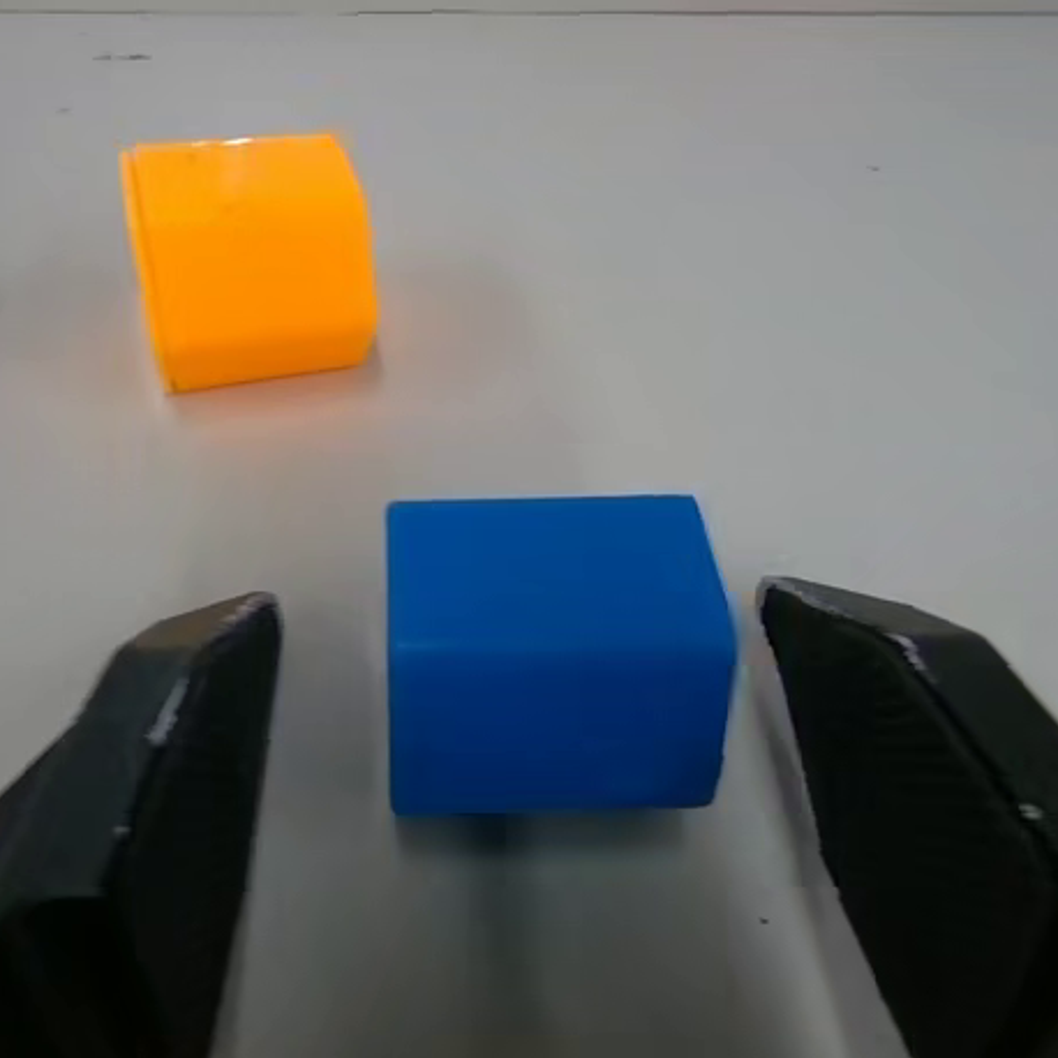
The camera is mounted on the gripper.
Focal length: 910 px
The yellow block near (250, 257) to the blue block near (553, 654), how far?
0.077 m.
